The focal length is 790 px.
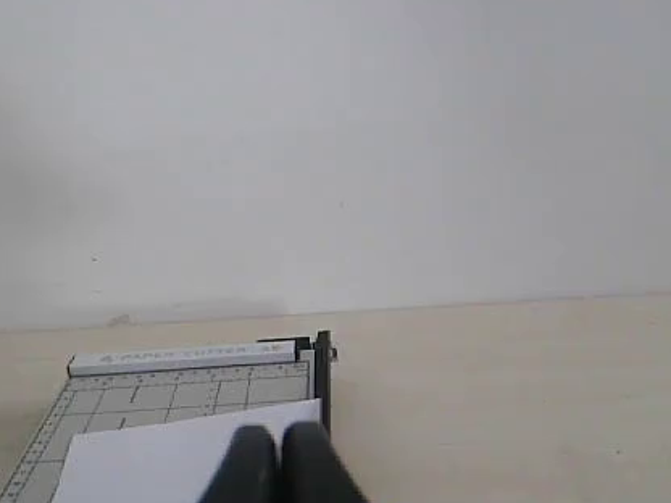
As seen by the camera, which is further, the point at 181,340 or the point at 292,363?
the point at 181,340

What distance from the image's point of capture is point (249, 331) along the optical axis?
0.684m

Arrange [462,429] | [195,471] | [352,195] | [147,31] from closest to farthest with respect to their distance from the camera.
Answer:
[195,471], [462,429], [147,31], [352,195]

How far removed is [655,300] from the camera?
27.43 inches

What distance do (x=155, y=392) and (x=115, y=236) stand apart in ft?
0.649

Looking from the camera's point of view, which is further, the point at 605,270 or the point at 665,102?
the point at 605,270

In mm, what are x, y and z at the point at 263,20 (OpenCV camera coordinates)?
(-55, -177, 612)

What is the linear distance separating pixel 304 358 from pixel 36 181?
11.14 inches

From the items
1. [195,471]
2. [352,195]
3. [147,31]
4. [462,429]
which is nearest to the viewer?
[195,471]

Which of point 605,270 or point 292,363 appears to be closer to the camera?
point 292,363

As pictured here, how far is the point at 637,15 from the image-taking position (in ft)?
2.027

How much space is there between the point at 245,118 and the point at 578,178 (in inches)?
10.80

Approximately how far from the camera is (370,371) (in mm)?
609

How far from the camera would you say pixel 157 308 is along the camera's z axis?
70.6 centimetres

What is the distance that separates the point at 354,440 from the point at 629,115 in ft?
1.118

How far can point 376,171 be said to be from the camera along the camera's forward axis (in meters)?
0.660

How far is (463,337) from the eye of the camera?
65.4 centimetres

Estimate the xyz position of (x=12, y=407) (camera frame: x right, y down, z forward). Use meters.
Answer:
(-0.245, 0.118, 0.588)

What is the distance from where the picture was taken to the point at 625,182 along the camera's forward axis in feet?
2.194

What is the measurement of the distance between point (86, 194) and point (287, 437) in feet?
1.952

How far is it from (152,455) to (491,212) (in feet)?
1.164

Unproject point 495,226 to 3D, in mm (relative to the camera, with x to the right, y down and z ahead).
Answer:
(134, -21, 681)

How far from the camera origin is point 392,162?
65.7cm
